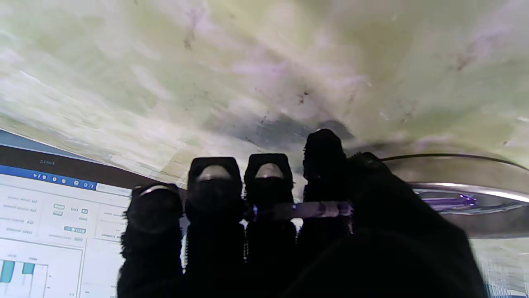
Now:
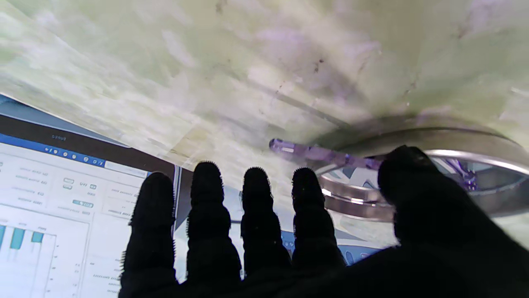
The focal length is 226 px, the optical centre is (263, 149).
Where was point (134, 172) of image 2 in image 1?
[126, 193]
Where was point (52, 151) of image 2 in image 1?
[40, 177]
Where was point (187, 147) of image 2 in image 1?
[177, 169]
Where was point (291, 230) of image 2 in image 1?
hidden
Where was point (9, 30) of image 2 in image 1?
out of view
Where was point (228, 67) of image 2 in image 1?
[206, 99]
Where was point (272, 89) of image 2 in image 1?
[256, 119]
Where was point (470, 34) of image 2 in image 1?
[472, 65]
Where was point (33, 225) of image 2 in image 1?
[24, 256]
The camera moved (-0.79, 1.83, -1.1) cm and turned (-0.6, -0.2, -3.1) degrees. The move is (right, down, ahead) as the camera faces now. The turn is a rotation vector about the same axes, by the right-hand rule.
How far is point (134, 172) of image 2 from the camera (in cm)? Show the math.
Same point in image 1: (126, 193)
Lens distortion: small
Without the rotation = (126, 193) rotated by (0.6, 0.2, 3.1) degrees = (125, 183)
Disparity in y = 183 - 172 = 11 px
Pixels from centre = 183 - 149 = 34 px
Depth = (focal length * move down - pixels from centre * move ahead) / disparity = (226 * 1.83 - 34 * (-1.1)) / 11 = (413.58 - (-37.4)) / 11 = 450.98 / 11 = 41.0 cm
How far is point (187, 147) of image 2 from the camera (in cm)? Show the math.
Same point in image 1: (177, 169)
Lens distortion: small
Without the rotation = (177, 169) rotated by (0.6, 0.2, 3.1) degrees = (177, 162)
Disparity in y = 162 - 147 = 15 px
Pixels from centre = 162 - 149 = 13 px
Depth = (focal length * move down - pixels from centre * move ahead) / disparity = (226 * 1.83 - 13 * (-1.1)) / 15 = (413.58 - (-14.3)) / 15 = 427.88 / 15 = 28.5 cm
